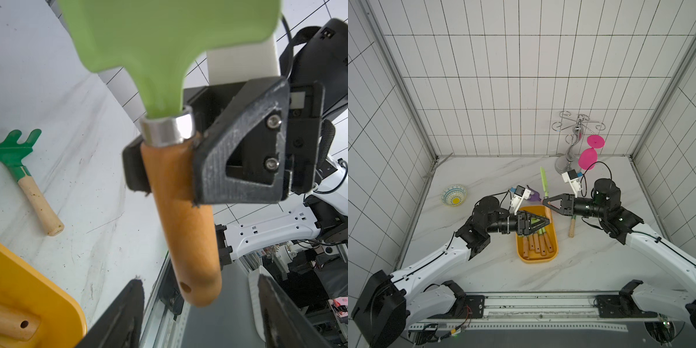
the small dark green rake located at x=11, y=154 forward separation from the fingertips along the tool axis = 20.1cm
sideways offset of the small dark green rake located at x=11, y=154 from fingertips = 26.2cm left
